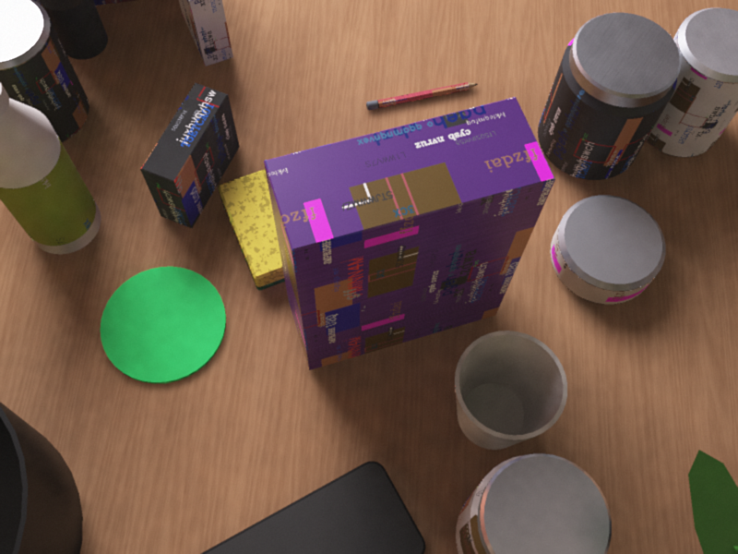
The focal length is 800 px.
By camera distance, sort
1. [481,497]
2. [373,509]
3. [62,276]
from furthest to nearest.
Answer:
[62,276] > [373,509] > [481,497]

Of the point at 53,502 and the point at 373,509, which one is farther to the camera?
the point at 373,509

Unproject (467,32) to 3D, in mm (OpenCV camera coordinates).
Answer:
(93, -231, 759)

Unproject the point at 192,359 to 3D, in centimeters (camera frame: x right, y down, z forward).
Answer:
(-13.5, 6.3, 61.4)

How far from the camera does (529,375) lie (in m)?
0.58

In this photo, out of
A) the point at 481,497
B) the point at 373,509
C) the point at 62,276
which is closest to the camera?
the point at 481,497

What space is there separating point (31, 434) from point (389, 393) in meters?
0.25

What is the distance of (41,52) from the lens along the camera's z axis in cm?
61.0

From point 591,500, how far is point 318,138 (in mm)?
384

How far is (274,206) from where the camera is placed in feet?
1.55

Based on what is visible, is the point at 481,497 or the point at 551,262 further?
the point at 551,262

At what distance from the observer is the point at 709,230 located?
0.68 meters

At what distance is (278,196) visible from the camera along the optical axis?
1.454ft

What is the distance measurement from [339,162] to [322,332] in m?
0.14

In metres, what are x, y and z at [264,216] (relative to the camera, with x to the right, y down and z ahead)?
(-0.084, -0.048, 0.644)

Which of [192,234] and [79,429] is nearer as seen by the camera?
[79,429]

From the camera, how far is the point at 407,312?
569 mm

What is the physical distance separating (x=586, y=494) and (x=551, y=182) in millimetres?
189

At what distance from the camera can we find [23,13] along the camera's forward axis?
0.62m

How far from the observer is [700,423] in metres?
0.61

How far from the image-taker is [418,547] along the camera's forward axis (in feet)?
1.82

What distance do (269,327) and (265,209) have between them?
96 mm

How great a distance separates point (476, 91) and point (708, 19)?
0.20 meters
